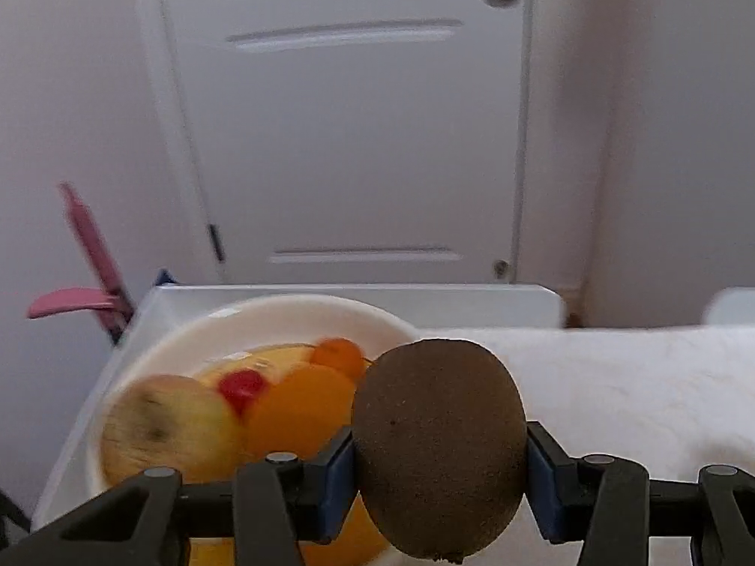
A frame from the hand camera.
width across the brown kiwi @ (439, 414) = 4.1 cm
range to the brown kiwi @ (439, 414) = 13.0 cm
